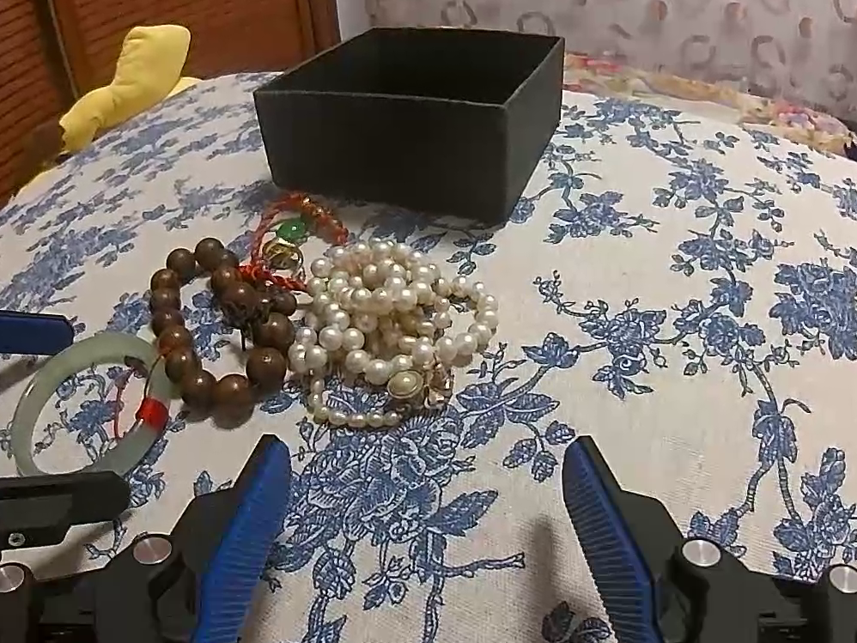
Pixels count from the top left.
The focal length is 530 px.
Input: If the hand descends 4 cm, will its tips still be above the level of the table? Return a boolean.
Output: False.
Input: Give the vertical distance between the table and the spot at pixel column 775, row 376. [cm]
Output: 0.0 cm.
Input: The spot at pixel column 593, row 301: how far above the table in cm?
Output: 0.0 cm.
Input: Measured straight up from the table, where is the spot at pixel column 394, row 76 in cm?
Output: 2.6 cm.
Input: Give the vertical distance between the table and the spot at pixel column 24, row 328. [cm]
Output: 2.4 cm.
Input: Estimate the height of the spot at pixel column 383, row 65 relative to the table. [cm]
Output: 3.3 cm.
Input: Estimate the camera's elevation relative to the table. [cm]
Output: 13.1 cm.
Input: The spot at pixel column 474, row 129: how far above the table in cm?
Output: 4.5 cm.
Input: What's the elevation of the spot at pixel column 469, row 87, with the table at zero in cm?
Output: 2.1 cm.
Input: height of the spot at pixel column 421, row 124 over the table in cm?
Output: 4.5 cm.
